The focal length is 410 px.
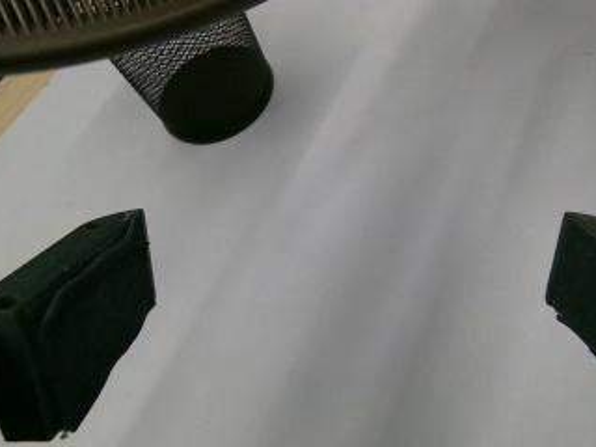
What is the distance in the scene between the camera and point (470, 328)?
175mm

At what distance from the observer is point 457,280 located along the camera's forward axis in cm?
18.6

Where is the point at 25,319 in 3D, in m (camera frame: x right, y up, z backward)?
(-0.039, -0.014, -0.059)

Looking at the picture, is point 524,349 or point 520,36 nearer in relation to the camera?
point 524,349

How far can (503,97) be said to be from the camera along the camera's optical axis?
0.222 metres

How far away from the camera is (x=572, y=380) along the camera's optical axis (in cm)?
15.6

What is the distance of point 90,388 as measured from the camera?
2.83 inches

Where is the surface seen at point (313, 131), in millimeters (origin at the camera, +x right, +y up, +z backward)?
(10, 56, -248)

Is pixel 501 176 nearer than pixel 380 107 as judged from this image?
Yes

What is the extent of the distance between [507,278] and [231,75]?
184 mm

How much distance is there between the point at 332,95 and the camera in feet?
0.842

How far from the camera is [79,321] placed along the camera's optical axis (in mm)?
69

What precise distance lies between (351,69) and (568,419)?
0.221 m

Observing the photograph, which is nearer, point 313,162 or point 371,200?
point 371,200

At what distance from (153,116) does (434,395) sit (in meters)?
0.252

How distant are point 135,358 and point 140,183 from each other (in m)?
0.111

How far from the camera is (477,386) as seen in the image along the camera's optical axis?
165mm
